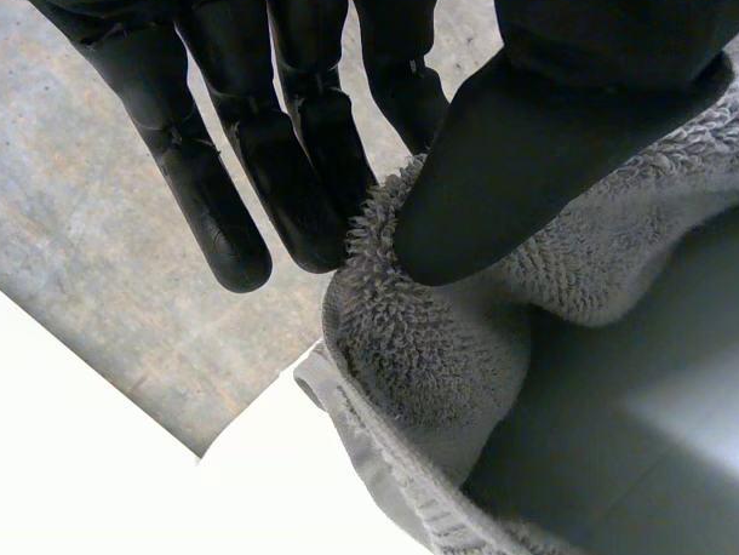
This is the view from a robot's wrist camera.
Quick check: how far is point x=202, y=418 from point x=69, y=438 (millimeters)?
roughly 170 millimeters
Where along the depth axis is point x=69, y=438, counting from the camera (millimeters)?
The depth is 582 millimeters.
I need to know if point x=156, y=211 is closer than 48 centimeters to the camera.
Nope.
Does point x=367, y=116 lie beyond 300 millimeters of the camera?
Yep.
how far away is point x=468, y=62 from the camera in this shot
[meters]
The camera is 0.682 meters from point x=468, y=62.
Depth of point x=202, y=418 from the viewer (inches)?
27.5 inches or so.
